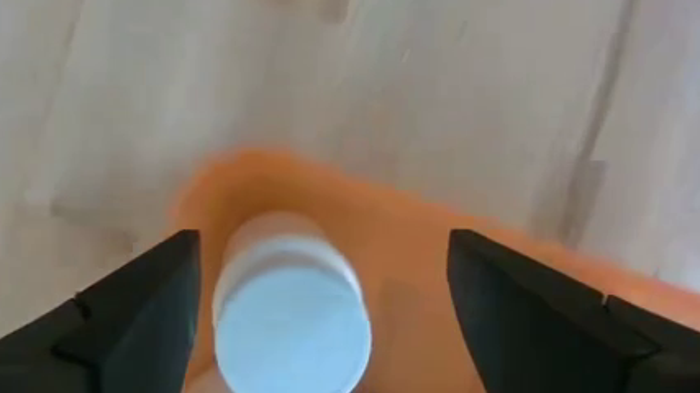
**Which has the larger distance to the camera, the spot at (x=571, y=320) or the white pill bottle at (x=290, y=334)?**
the white pill bottle at (x=290, y=334)

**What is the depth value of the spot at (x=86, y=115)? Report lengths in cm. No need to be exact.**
17 cm

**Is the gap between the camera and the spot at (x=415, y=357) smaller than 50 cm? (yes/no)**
yes

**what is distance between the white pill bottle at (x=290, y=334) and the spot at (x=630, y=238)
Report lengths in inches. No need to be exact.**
6 in

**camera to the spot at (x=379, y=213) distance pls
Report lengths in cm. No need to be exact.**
19 cm

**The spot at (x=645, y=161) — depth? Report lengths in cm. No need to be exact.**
21 cm

